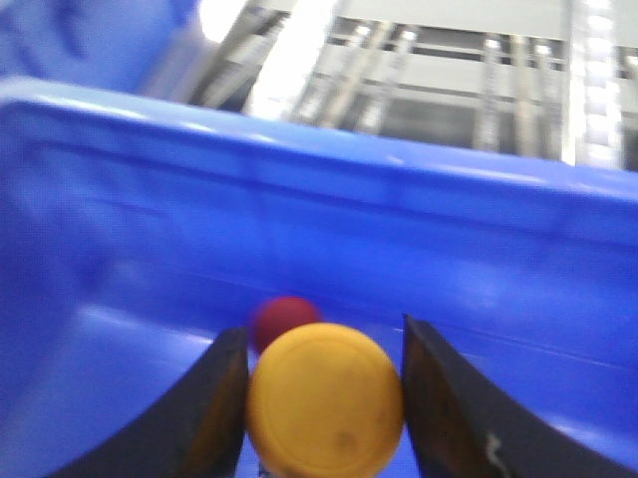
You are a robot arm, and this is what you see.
Checking: how far is the spot at x=130, y=380 from my camera right now, in cm? Spell it out. Answer: thirty centimetres
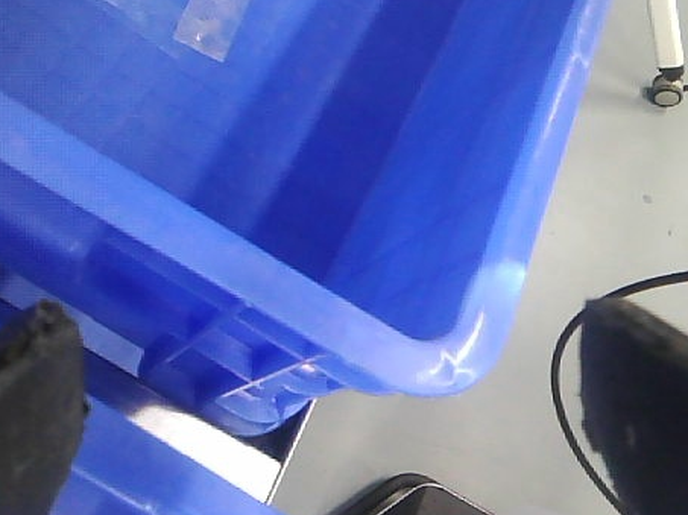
Checking: how far is the spot at x=336, y=82 from my camera right now, in cm? Spell it out. Answer: forty-three centimetres
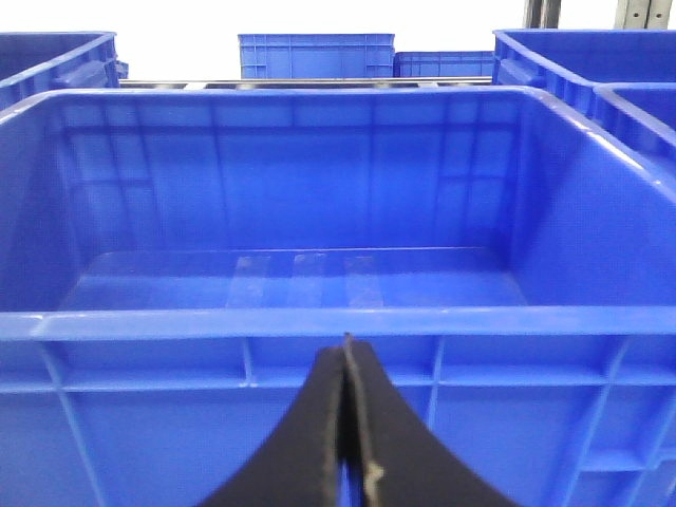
Checking: how far is the spot at x=187, y=258 from my camera right now, in cm? Spell it out. Answer: forty-nine centimetres
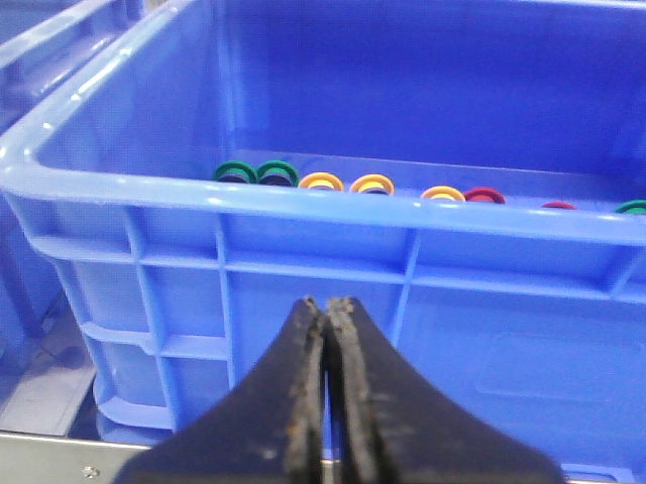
Checking: how far is the spot at x=472, y=356 from my camera right now, in cm? Spell it out. Answer: twenty centimetres
